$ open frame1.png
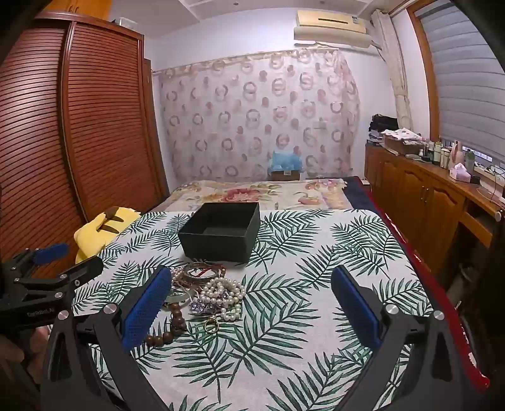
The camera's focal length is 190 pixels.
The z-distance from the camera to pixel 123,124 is 97.0 cm.
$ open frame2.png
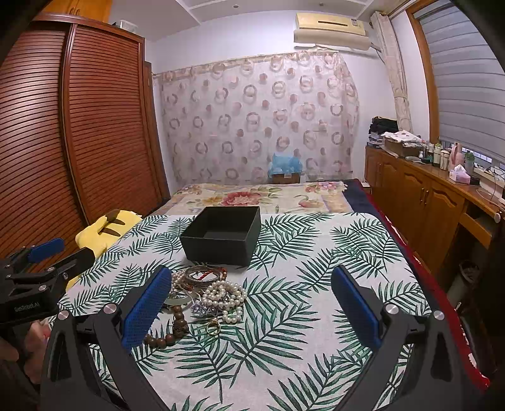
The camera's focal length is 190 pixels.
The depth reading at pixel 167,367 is 16.6 cm.
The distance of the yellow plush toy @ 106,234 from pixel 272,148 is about 189.5 cm.
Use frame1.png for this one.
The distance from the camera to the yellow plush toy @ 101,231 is 61.8 cm.
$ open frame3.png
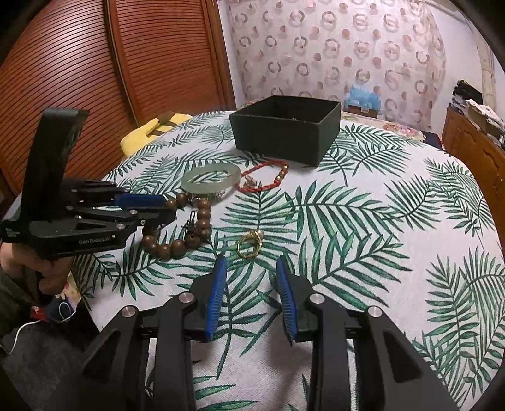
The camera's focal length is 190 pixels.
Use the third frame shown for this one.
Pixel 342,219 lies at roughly 16.3 cm from the camera.
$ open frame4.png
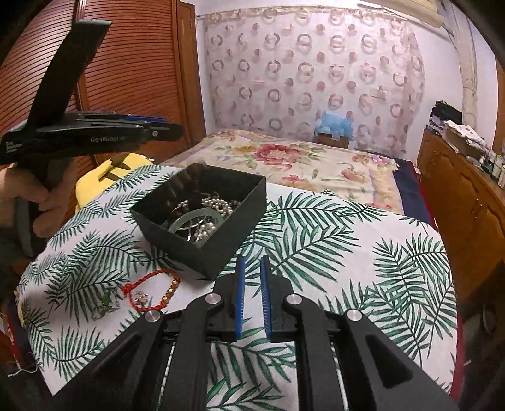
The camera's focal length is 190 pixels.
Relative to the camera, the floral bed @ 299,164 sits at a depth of 101.6 cm.
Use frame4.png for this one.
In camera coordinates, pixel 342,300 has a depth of 16.4 cm.
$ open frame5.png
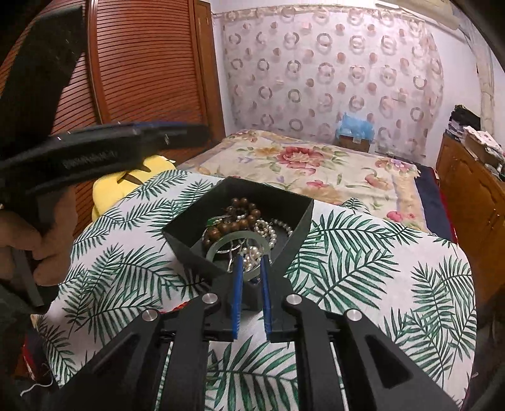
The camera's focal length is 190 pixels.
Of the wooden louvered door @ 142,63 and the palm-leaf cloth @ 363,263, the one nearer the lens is the palm-leaf cloth.
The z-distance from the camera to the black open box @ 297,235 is 19.5 cm.
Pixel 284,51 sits 140.4 cm from the camera.
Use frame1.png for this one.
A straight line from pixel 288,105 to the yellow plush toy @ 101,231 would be 204.3 cm long.
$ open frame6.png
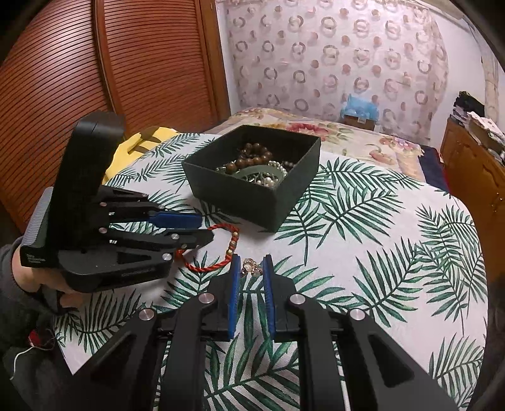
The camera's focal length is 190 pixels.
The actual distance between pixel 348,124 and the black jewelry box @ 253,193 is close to 176.8 cm.
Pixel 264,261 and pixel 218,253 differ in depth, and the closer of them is pixel 264,261.
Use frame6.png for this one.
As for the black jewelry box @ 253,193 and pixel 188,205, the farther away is pixel 188,205.
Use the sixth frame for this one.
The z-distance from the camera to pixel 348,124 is 148.3 cm.
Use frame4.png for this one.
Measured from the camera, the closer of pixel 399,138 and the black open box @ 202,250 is the black open box @ 202,250.
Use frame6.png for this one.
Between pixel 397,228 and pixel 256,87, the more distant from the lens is pixel 256,87.
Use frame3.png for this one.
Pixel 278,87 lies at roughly 184.4 cm from the camera.
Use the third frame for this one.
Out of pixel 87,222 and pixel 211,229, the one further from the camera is pixel 211,229.
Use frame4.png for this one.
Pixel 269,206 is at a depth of 28.4 cm.
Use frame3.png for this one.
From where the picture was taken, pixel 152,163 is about 31.0 cm away.
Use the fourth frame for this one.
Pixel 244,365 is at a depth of 12.5 cm.
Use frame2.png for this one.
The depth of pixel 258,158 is 217.7 cm.
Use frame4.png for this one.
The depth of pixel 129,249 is 23.3 cm.
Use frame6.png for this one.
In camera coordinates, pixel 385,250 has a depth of 16.3 cm.
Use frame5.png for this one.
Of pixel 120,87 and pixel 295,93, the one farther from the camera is pixel 295,93.
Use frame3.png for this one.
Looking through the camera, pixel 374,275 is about 12.1 cm away.
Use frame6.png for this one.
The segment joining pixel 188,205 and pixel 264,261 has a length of 16.6 cm.
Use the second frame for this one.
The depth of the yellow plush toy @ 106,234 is 63.5 cm.
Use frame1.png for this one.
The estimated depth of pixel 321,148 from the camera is 200.6 cm.
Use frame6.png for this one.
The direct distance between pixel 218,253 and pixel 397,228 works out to 20.2 cm.
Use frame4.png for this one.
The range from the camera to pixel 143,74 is 75.8 cm.
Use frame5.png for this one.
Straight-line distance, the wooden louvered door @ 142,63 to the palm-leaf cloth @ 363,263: 115.9 cm.
